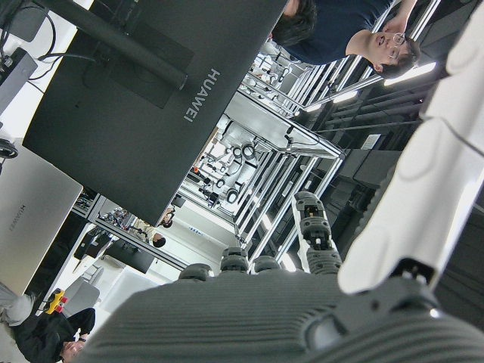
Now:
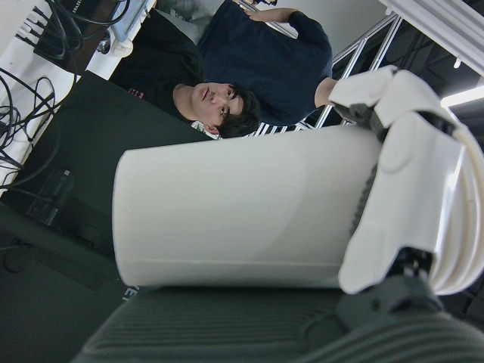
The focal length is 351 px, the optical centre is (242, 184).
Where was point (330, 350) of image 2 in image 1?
on the gripper
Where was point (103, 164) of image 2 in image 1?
out of view
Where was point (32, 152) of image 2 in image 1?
out of view
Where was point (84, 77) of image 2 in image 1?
out of view
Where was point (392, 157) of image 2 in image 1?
moved
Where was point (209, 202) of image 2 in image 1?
out of view
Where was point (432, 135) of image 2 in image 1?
moved
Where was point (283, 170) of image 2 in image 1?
out of view
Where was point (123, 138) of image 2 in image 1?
out of view
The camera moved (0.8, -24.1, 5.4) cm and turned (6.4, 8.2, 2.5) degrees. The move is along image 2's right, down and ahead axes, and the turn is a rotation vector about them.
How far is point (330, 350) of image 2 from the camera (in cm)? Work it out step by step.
Same point in image 1: it moves with the camera, so can't triangulate
Estimated depth ≈ 8.6 cm
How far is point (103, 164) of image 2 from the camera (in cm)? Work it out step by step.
Same point in image 1: out of view, so can't triangulate
Estimated depth ≈ 60.5 cm
